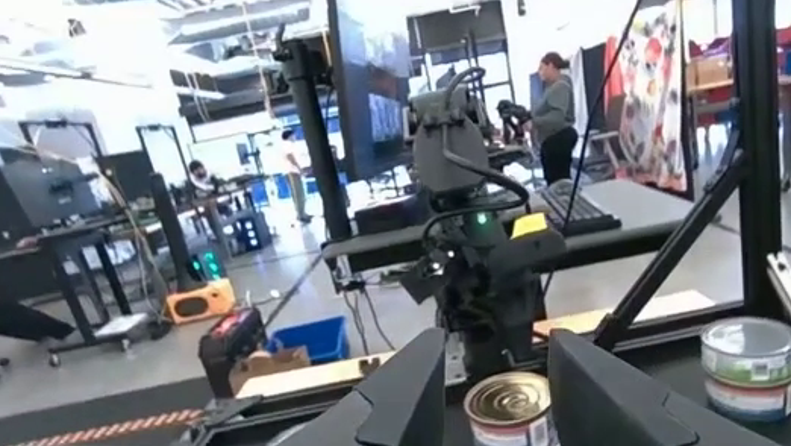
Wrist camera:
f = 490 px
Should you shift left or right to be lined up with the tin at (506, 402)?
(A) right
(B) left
A
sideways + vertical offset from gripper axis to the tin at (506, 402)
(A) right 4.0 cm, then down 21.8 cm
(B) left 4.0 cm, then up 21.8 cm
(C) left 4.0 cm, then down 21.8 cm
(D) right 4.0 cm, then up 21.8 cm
A
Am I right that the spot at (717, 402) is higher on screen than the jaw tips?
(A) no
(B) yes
A
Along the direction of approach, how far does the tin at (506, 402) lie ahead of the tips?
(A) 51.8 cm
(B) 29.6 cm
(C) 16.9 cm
B
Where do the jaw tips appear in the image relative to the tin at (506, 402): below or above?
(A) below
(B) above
B
